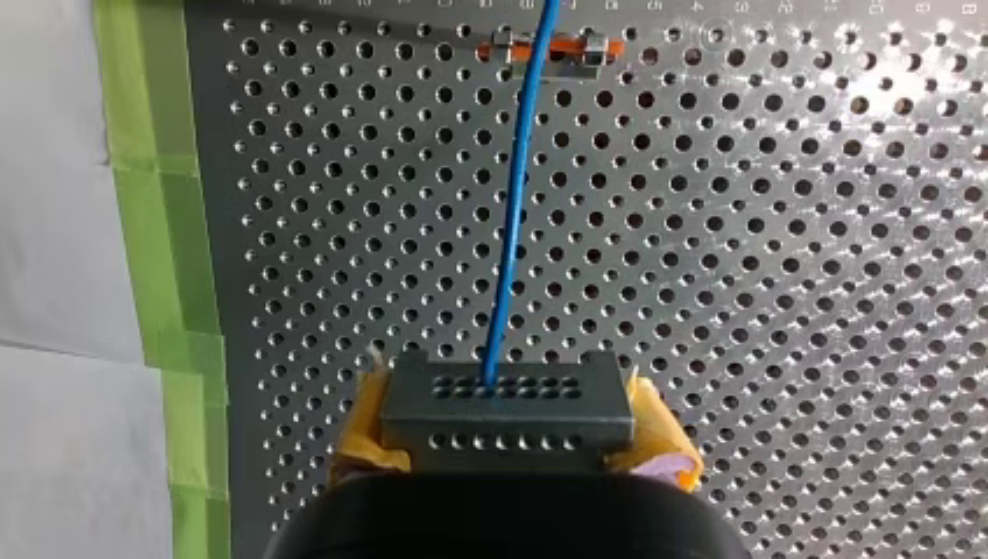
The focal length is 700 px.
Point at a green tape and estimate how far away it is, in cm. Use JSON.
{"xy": [138, 24], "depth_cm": 36.1}
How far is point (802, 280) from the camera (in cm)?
36.5
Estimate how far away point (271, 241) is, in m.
0.39
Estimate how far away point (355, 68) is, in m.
0.35
